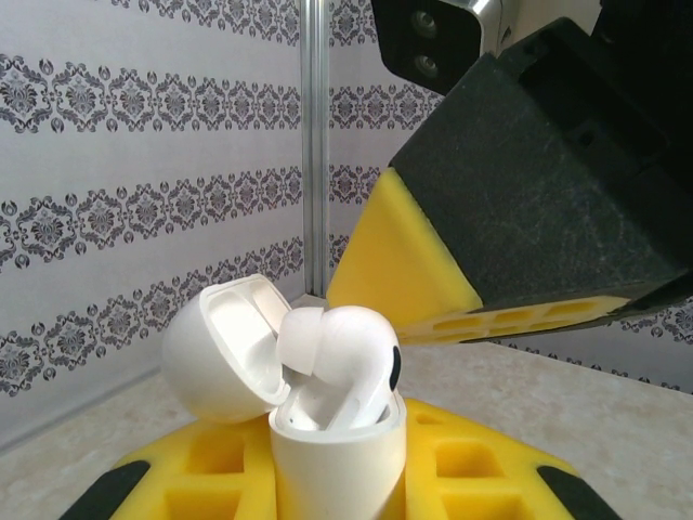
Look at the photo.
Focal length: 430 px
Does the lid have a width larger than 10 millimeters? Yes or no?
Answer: Yes
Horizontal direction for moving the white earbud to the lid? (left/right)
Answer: left
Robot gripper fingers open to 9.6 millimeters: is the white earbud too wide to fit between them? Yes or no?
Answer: Yes
